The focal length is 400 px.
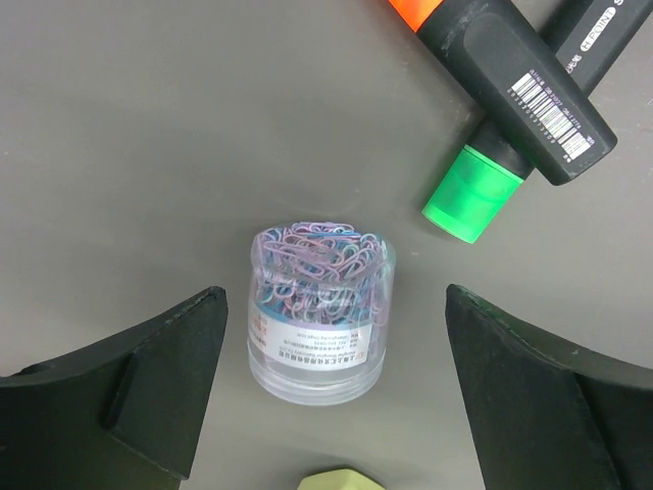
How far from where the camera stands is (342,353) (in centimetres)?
14.4

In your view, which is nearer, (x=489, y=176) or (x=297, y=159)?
(x=489, y=176)

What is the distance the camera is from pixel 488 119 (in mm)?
148

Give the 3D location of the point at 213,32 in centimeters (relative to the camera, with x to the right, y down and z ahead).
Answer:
(-4.6, -8.3, 15.3)

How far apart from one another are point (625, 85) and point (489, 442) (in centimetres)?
14.0

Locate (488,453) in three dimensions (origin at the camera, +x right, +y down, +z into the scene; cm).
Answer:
(4.2, 5.6, 10.7)

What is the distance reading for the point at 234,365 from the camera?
222mm

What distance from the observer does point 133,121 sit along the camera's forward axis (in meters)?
0.17

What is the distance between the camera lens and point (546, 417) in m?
0.08

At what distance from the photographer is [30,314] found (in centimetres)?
21.9

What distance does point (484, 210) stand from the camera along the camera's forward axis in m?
0.16

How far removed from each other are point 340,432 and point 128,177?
18.2 cm

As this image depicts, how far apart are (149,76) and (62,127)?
0.159 feet

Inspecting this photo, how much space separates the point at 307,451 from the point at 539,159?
0.693ft

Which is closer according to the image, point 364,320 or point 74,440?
point 74,440

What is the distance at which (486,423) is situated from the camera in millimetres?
108

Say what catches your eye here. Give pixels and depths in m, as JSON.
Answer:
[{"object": "dark tabletop", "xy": [123, 123], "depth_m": 0.170}, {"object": "green-capped black highlighter", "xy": [480, 184], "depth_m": 0.153}, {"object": "orange-and-black highlighter", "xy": [500, 61], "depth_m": 0.128}]

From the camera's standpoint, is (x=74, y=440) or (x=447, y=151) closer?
(x=74, y=440)
